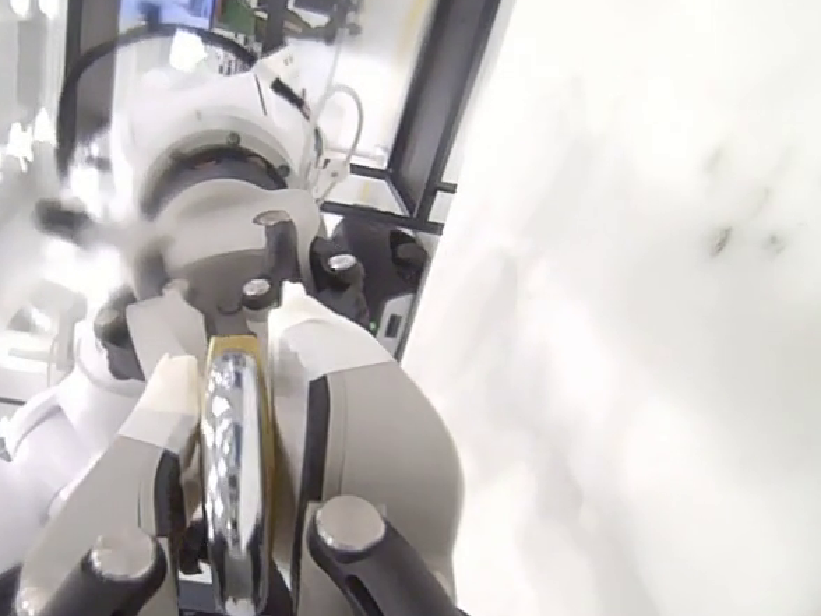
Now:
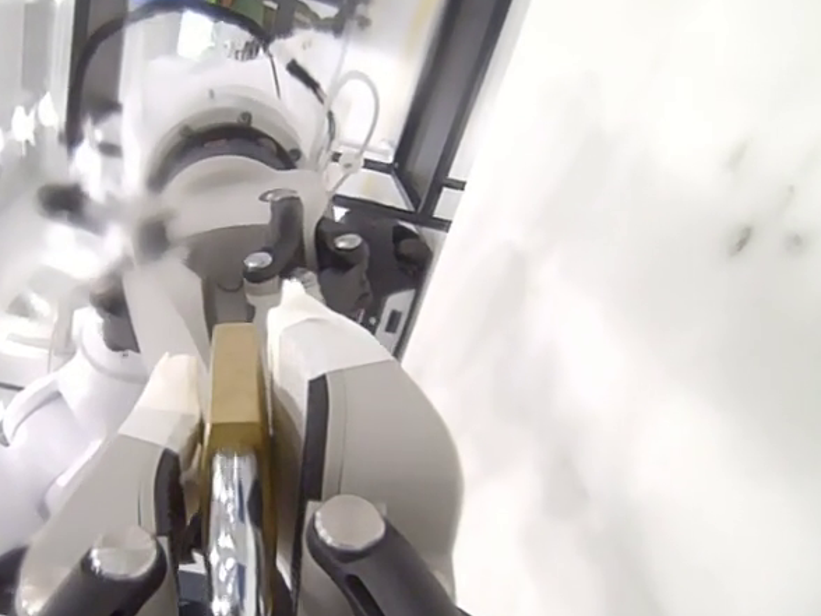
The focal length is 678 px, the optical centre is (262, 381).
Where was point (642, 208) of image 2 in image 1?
[627, 211]
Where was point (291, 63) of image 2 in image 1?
[275, 82]
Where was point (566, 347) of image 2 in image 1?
[557, 349]
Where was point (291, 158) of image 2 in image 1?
[280, 175]
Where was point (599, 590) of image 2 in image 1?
[596, 588]
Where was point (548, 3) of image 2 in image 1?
[530, 10]
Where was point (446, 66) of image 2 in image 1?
[436, 70]
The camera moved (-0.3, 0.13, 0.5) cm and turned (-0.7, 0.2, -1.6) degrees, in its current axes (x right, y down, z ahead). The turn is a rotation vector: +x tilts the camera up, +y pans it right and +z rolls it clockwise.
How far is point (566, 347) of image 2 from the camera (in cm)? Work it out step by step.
Same point in image 1: (557, 349)
Lens distortion: small
Corrected for the turn = (557, 349) rotated by (0.7, -0.2, 1.6) degrees = (555, 349)
Parallax in x = 555 - 566 = -11 px
Pixels from centre = 555 - 262 = 293 px
Depth = (focal length * move right - pixels from centre * move ahead) / parallax = (678 * (-0.3) - 293 * 0.5) / (-11) = (-203.4 - 146.5) / (-11) = -349.9 / (-11) = 31.8 cm
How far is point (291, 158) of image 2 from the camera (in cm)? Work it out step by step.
Same point in image 1: (280, 175)
Lens distortion: small
Corrected for the turn = (280, 175) rotated by (0.7, -0.2, 1.6) degrees = (284, 166)
Parallax in y = 166 - 158 = 8 px, too small to triangulate
Depth by eye: about 27.4 cm
